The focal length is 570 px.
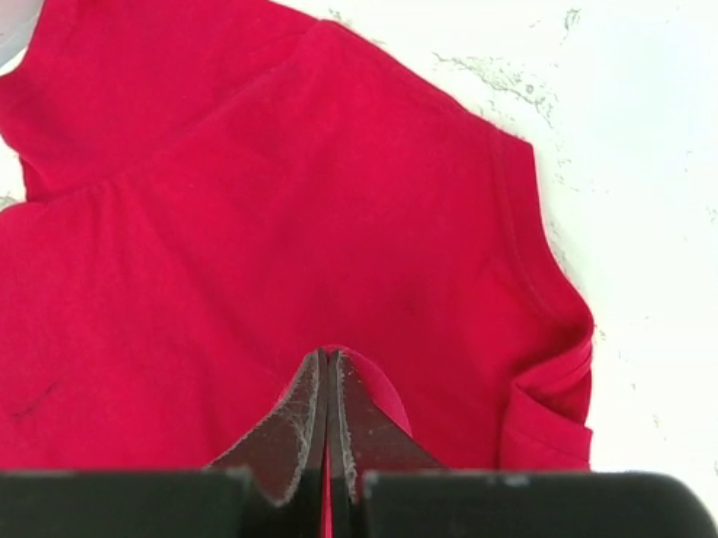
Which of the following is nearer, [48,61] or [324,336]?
[324,336]

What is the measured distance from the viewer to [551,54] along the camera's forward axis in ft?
1.018

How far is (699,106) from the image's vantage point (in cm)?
29.6

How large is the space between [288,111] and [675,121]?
0.204 metres

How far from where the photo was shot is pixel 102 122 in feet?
1.127

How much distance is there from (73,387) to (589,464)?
0.293 meters

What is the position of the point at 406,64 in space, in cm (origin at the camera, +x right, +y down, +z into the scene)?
(2.6, -11.4, 32.2)

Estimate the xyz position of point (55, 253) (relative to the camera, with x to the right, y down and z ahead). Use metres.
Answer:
(-0.188, -0.010, 0.343)

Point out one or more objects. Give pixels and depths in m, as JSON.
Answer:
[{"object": "cloth", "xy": [252, 231], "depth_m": 0.324}]

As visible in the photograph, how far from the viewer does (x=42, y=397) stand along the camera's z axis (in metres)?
0.337

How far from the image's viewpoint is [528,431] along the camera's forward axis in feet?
0.920

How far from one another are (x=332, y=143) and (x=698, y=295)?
205mm

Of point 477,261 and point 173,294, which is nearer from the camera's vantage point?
point 477,261

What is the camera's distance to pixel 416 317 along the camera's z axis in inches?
12.02

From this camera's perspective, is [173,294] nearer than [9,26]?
Yes

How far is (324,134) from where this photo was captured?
32.2 cm

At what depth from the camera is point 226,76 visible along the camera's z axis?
1.100ft

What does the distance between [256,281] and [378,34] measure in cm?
15.6
